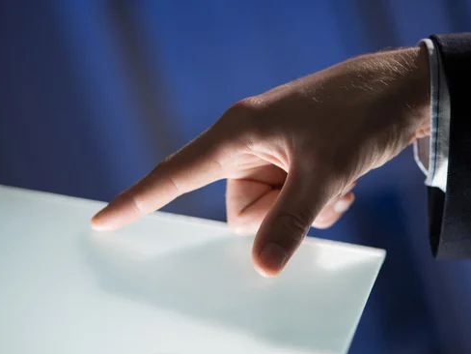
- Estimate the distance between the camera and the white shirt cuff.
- 46.0 cm
